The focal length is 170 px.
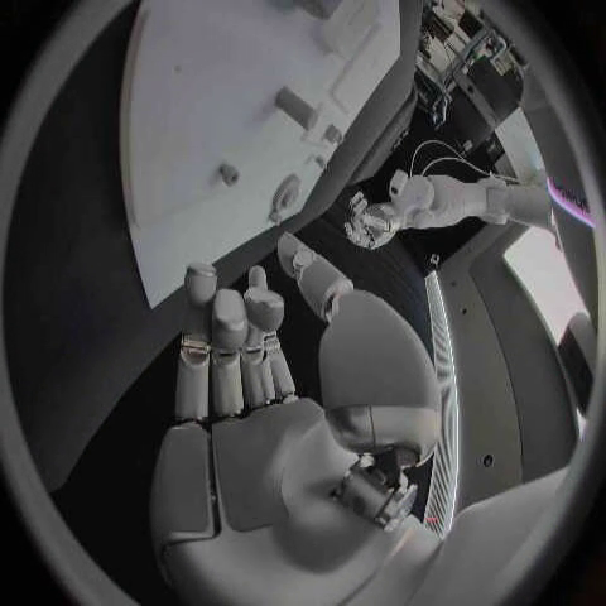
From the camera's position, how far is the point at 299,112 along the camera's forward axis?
4.10 inches

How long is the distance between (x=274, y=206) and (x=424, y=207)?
1.221ft

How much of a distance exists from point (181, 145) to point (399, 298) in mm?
2034

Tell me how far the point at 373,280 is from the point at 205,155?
5.382ft

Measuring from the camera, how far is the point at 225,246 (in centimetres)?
23.1

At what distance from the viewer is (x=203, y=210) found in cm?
13.8

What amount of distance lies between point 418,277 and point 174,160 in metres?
2.952

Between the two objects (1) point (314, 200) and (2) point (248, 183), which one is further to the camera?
(1) point (314, 200)

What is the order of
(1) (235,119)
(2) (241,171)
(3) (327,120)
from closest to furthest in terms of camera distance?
(1) (235,119), (2) (241,171), (3) (327,120)

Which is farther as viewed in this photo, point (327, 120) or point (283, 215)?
point (283, 215)

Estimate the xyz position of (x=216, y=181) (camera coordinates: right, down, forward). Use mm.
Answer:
(-73, -86, 125)

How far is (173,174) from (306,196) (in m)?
0.341

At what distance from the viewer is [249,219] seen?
0.783ft

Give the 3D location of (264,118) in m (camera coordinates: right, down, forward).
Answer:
(-0.031, -0.132, 0.115)

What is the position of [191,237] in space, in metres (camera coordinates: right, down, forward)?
(-0.112, -0.054, 0.150)

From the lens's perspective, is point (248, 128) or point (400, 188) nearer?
point (248, 128)

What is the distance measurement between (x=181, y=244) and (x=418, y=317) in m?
2.382

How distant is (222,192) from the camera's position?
5.70 inches

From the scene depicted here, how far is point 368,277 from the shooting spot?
1510 mm

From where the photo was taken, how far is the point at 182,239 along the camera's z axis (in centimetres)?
13.8

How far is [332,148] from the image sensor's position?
0.290 metres

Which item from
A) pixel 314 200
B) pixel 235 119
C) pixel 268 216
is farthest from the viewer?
pixel 314 200

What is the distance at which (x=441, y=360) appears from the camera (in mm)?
1584
